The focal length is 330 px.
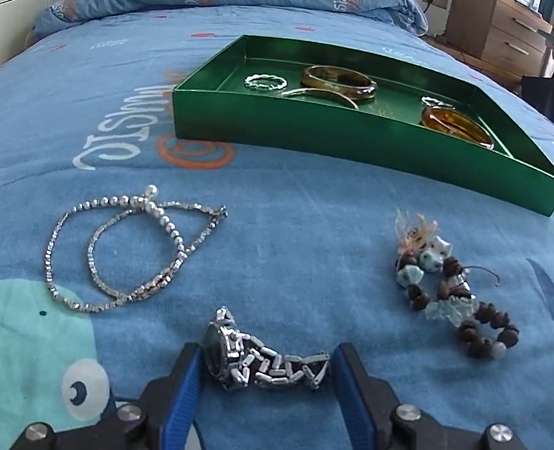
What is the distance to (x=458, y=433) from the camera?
0.210 ft

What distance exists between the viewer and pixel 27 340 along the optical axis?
0.10m

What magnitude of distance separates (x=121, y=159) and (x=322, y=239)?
0.13m

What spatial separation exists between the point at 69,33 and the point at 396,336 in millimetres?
1126

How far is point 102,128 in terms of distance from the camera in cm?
22.0

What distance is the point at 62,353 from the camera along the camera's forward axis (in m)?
0.10

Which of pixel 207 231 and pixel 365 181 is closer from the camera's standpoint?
pixel 207 231

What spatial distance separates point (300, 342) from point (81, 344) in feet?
0.29

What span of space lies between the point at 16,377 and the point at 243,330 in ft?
0.34

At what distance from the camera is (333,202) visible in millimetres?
174

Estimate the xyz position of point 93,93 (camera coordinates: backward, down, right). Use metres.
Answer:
(-0.284, -0.143, -0.188)

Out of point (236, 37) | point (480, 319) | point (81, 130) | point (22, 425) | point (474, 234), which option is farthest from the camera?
point (236, 37)

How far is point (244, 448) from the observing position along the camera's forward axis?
90 millimetres

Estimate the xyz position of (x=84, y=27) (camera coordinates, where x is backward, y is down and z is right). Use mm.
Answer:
(-777, -661, -601)

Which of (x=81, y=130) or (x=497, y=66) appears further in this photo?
(x=497, y=66)

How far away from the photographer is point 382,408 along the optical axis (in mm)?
73

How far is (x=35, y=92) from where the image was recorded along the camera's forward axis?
0.32m

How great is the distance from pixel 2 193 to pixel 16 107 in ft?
0.69

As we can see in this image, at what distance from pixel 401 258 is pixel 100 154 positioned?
0.19 metres

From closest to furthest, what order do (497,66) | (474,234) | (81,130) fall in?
(474,234) → (81,130) → (497,66)

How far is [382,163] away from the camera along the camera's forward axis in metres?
0.20

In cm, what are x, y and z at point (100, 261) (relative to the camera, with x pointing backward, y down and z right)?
(-13.6, 1.5, -8.2)

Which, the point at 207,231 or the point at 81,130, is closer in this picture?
the point at 207,231
